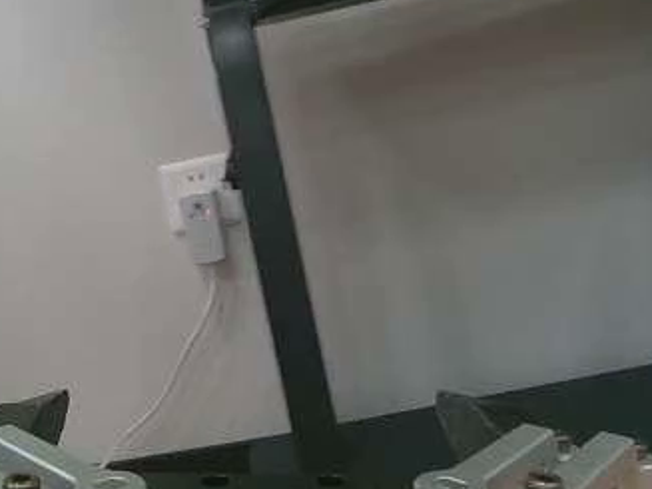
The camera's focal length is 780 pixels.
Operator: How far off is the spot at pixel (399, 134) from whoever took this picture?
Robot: ~0.932 m
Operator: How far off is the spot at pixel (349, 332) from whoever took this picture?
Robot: ~0.991 m
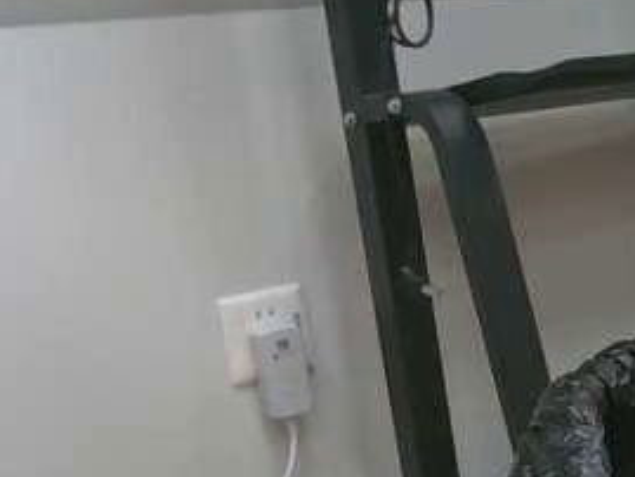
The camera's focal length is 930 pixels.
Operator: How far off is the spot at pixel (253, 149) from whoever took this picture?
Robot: ~0.918 m
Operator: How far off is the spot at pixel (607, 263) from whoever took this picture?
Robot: ~1.092 m
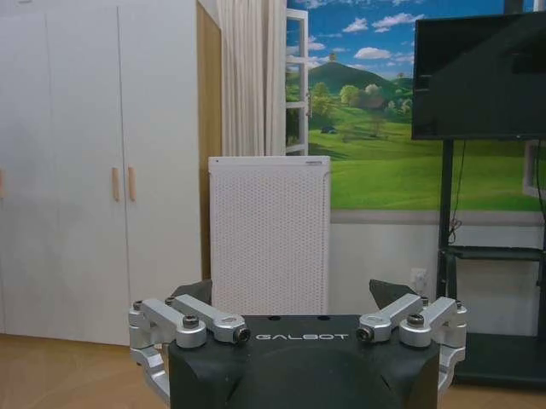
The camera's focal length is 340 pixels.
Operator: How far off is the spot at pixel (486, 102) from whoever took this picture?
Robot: ~1.579 m
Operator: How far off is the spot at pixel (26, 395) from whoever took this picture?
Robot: ~1.467 m
